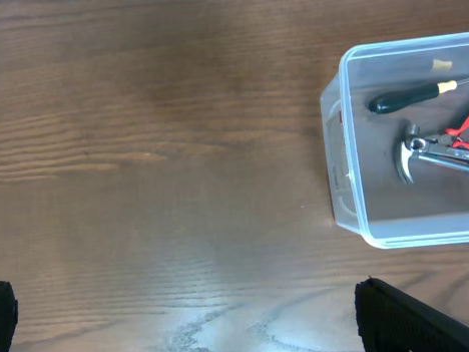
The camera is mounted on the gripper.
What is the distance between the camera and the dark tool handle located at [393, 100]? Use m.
0.371 m.
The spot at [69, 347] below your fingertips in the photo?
Yes.
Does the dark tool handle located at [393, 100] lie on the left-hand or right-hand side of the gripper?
Right.
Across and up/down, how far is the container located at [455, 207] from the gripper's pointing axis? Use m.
0.303 m to the right, 0.122 m down.
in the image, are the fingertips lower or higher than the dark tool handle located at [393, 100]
Lower.
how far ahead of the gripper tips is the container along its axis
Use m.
0.258 m.
